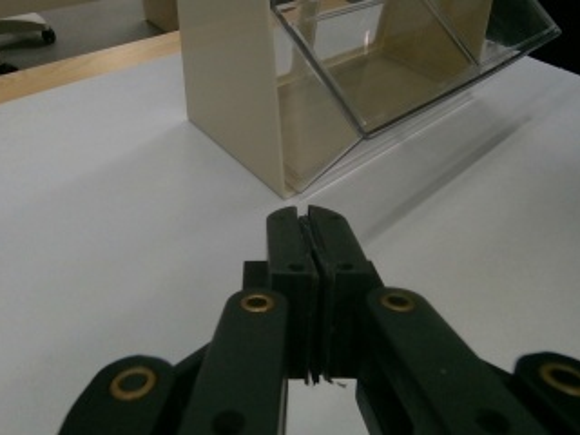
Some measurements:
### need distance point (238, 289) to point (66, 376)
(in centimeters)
About 9.7 cm apart.

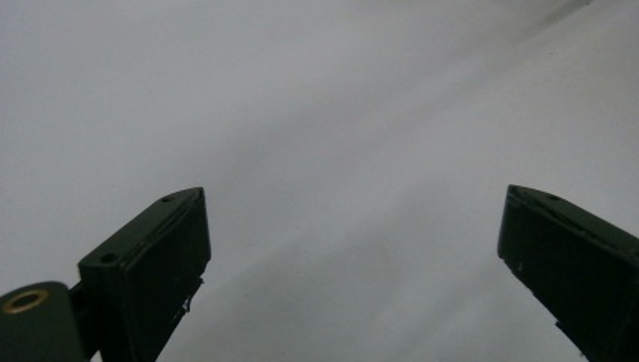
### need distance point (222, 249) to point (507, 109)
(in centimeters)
About 15.7 cm apart.

